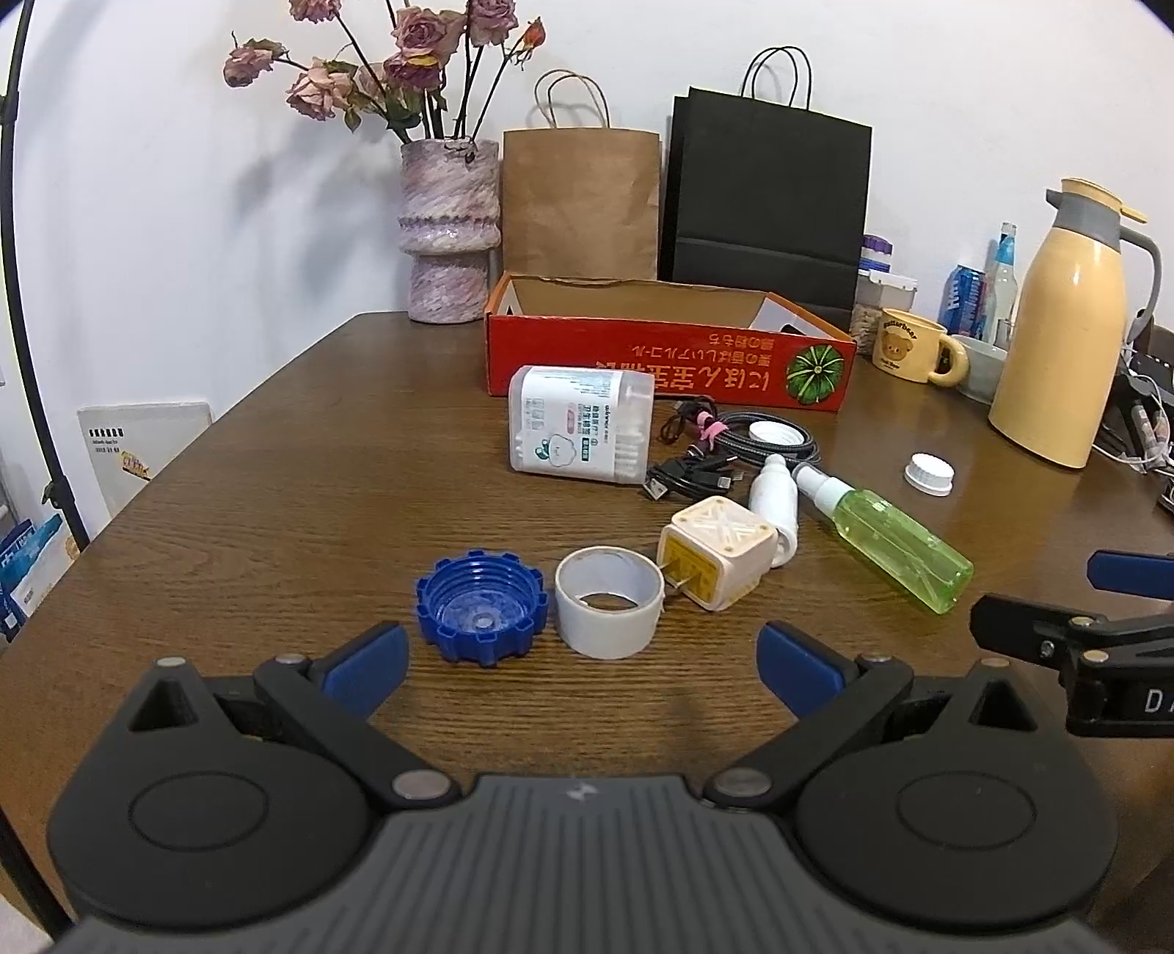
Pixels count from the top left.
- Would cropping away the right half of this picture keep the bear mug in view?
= no
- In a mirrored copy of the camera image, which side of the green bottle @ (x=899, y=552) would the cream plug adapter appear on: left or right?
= right
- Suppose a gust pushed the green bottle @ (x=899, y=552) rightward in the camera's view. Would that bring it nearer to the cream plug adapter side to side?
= no
